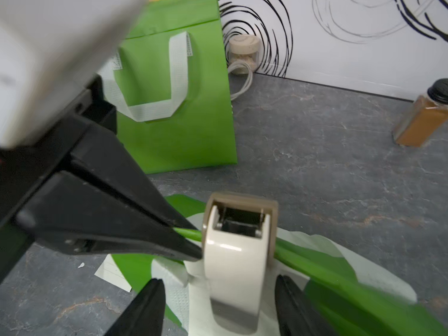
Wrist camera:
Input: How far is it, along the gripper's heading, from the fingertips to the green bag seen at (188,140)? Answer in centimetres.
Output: 26.9 centimetres
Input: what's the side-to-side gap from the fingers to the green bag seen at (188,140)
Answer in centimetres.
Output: left: 5.6 centimetres
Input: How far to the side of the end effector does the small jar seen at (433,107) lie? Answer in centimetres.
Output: right: 33.3 centimetres
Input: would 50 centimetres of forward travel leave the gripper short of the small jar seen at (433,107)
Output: no
